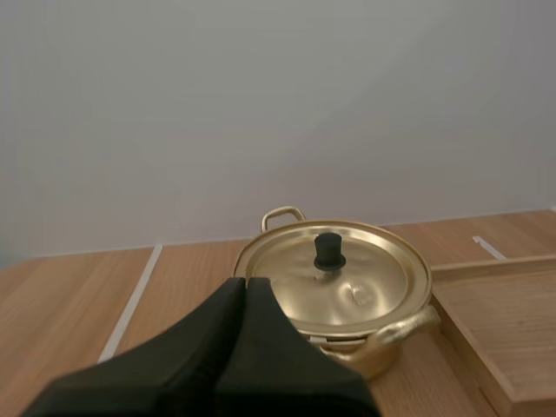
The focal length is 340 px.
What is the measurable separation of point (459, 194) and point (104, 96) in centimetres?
50.8

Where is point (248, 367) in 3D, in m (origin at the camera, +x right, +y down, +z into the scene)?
(-0.006, 0.029, 0.060)

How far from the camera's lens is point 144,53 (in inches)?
15.54

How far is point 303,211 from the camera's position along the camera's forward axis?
500mm

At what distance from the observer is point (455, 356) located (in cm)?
28.9

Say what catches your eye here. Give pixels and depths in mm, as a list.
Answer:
- black knob [327, 250]: 282 mm
- pot [347, 334]: 221 mm

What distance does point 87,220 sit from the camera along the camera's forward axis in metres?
0.48

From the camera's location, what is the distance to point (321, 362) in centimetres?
6.3

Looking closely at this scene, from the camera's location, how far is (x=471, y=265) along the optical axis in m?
0.37

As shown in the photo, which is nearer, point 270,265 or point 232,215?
point 270,265

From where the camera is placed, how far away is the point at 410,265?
0.970 ft

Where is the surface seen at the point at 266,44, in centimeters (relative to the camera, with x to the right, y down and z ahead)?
(-2.1, -19.4, 40.1)

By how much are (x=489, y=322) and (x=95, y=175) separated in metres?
0.49

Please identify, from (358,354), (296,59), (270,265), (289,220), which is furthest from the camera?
(289,220)

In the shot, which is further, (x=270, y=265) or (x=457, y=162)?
(x=457, y=162)

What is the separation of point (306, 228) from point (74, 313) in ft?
0.91

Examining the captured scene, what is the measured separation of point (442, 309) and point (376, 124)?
25.2 cm

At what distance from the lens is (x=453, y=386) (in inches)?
10.40
